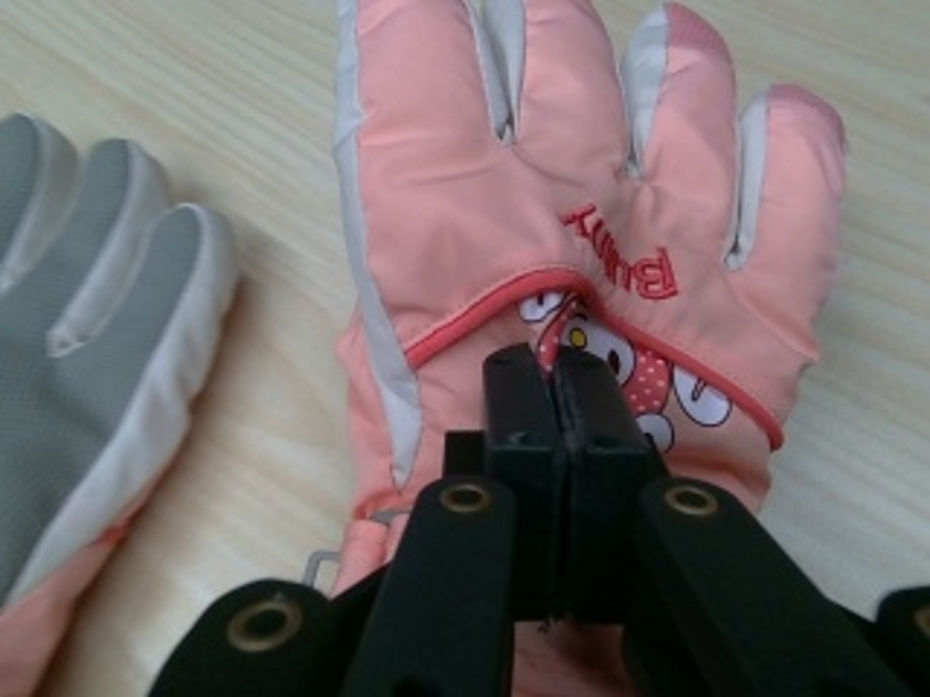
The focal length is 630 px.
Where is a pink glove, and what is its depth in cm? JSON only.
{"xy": [597, 219], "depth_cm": 10.9}
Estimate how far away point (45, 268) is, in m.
0.169
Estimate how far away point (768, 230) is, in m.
0.116
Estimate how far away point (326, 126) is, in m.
0.208
